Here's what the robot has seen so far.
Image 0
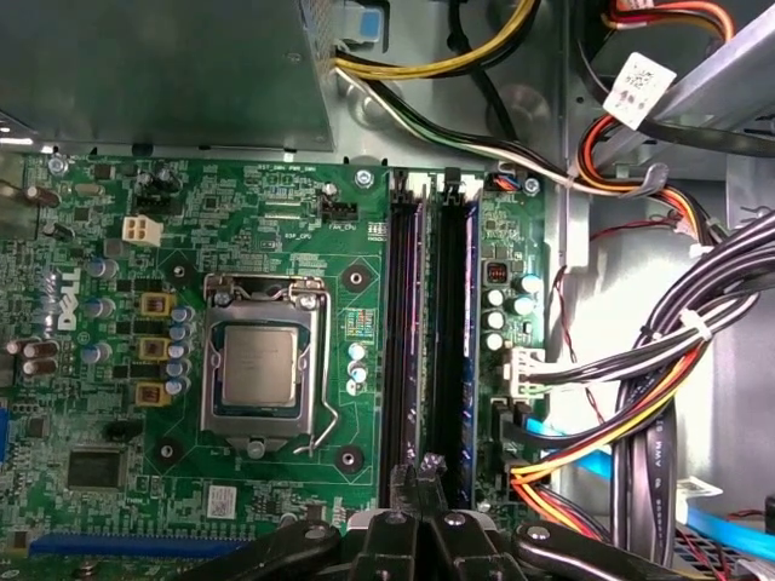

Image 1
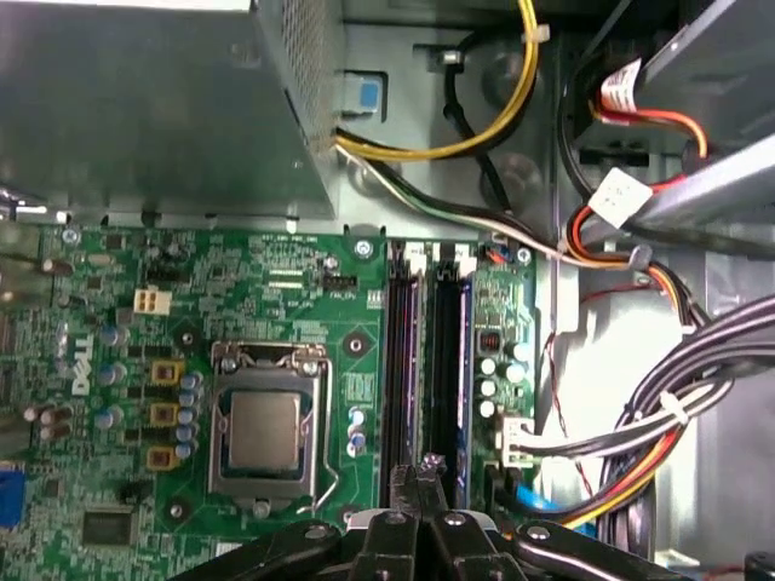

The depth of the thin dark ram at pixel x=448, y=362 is 21 cm.
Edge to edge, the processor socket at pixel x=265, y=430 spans 5 cm.
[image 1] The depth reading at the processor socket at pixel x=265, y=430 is 21 cm.
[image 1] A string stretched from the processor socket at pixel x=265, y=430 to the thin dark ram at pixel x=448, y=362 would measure 8 cm.
